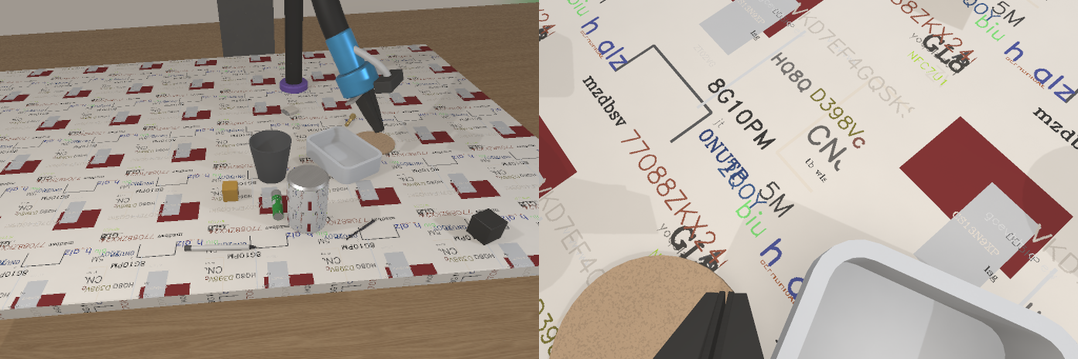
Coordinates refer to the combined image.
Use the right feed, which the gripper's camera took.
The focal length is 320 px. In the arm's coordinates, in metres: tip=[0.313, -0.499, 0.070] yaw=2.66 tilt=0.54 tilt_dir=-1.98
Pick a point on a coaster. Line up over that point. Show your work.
Coaster: at (630, 313)
Going straight down, the gripper lands at: (749, 300)
Offset right in the image ≈ -0.062 m
Offset up in the image ≈ -0.007 m
Image right, in the arm's axes = (cos(yaw), sin(yaw)) = (cos(2.66), sin(2.66)) = (-0.886, 0.463)
Image up, in the arm's axes = (-sin(yaw), cos(yaw)) = (-0.463, -0.886)
Move = offset right · image right + offset up · image up = -0.062 · (-0.886, 0.463) + (-0.007) · (-0.463, -0.886) = (0.058, -0.023) m
Goal = tip + move = (0.313, -0.499) + (0.058, -0.023) = (0.371, -0.522) m
Length of the move = √(0.058² + (-0.023)²) = 0.062 m
Lined up before moving (within 0.02 m)? 0.062 ≥ 0.02, so no
